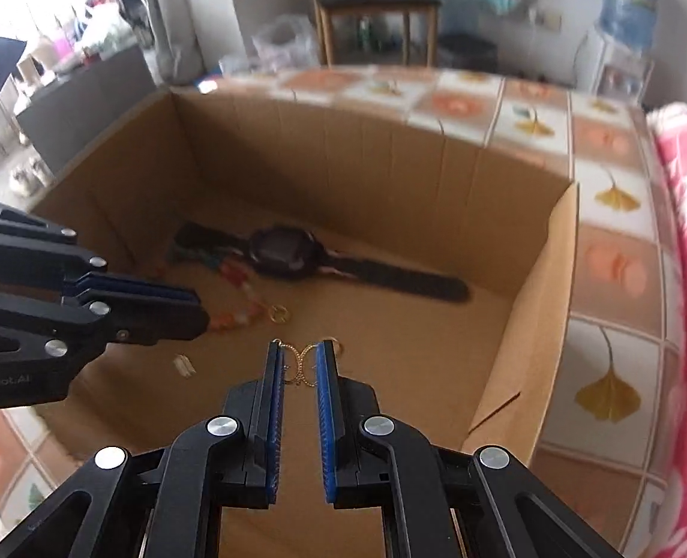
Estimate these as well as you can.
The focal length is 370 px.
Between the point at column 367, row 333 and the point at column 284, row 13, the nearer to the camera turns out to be the point at column 367, row 333.
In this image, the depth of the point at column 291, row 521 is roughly 17 centimetres.
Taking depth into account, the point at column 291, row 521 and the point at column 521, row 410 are 13 centimetres apart.
